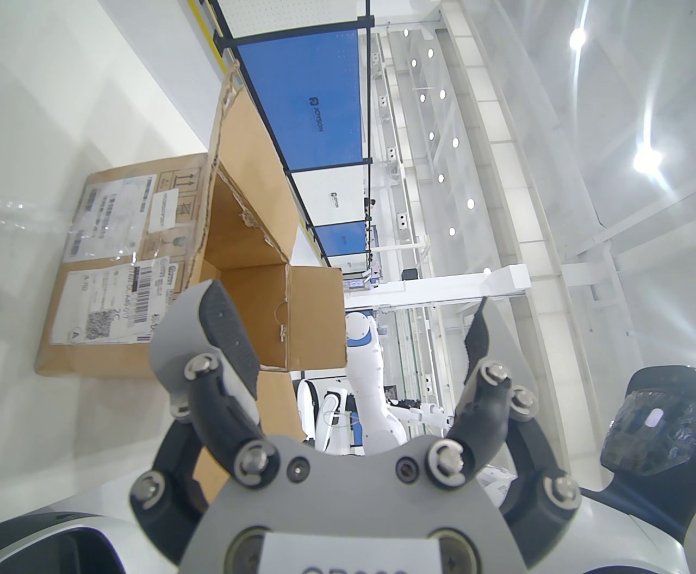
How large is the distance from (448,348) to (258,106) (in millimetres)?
6362

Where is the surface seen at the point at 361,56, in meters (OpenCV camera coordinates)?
(0.053, -1.871, 2.022)

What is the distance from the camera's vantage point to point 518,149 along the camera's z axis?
473.2 centimetres

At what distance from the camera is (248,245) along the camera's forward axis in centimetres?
49.0

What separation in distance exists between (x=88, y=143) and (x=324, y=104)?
2.57m

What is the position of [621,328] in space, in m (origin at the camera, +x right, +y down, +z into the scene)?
(4.389, 0.679, 3.992)

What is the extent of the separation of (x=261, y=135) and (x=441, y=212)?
22.132ft

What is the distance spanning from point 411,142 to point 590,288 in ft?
16.78

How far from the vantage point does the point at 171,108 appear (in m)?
0.44

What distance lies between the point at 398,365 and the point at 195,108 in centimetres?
682.2

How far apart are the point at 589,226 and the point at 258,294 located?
547.9 centimetres

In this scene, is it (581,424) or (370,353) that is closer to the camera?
(370,353)

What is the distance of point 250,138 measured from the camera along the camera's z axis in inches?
14.35

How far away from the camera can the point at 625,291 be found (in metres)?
3.90

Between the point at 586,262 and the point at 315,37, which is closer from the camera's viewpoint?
the point at 315,37

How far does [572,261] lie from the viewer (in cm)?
453.3

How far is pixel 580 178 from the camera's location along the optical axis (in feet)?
12.89

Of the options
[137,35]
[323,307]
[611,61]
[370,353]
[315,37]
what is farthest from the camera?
[611,61]

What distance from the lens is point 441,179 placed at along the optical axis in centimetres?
639.5

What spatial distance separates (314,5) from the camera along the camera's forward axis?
1644 mm

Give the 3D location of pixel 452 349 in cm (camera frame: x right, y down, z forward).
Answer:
(249.6, 159.7, 664.2)

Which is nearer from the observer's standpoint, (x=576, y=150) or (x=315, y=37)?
(x=315, y=37)

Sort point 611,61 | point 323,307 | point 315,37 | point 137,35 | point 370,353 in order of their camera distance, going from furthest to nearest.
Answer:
point 611,61 > point 315,37 > point 137,35 > point 370,353 > point 323,307
